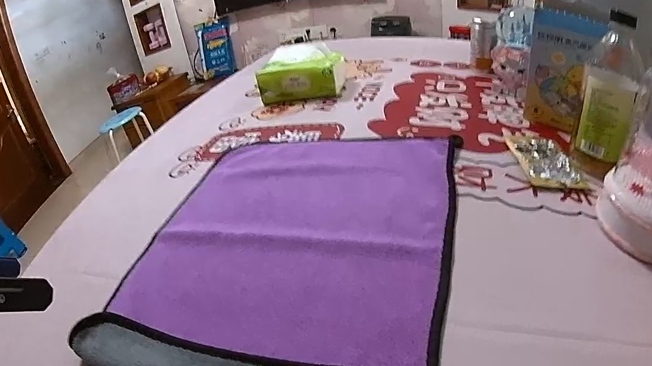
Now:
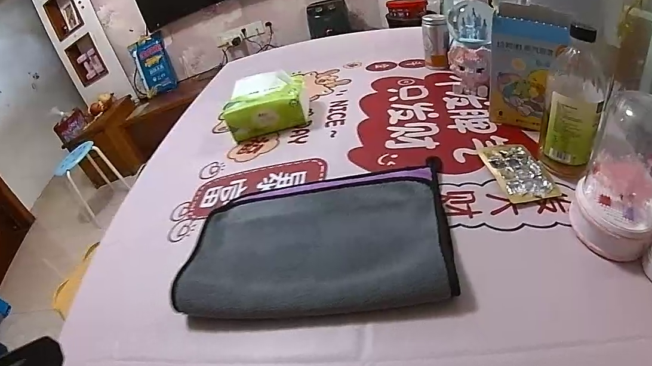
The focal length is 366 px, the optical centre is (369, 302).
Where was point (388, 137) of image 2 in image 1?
[414, 115]
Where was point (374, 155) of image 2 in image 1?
[395, 127]
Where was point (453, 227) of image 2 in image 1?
[461, 195]
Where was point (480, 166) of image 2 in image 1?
[504, 149]
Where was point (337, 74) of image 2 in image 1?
[380, 64]
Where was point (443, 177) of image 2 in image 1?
[461, 153]
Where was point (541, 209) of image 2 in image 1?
[565, 197]
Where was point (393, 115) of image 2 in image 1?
[425, 99]
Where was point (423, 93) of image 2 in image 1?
[461, 88]
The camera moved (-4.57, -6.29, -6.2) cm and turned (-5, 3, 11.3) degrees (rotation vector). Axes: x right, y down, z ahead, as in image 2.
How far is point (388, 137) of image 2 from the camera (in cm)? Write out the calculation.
Same point in image 1: (414, 115)
Lens distortion: too large to triangulate
Depth by eye ≈ 50.0 cm
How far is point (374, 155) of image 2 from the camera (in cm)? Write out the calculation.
Same point in image 1: (395, 127)
Lens distortion: too large to triangulate
Depth by eye ≈ 48.0 cm
